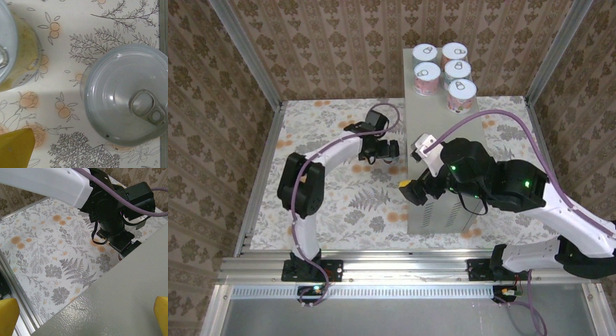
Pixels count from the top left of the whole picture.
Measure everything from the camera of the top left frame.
Compared with the jaws, is the yellow-labelled can seen at x=21, y=51 on the left or the right? Tell me briefly. Left, no doubt.
In the approach direction, what's the distance between the fingertips and the yellow-labelled can seen at x=21, y=51? A rough figure will do. Tell me briefly. 0.02 m more.
How far up or down in the gripper frame must the TCP shift to be aligned with the yellow-labelled can seen at x=21, y=51? A rough figure will do. Tell me briefly. Looks like 0.05 m up.
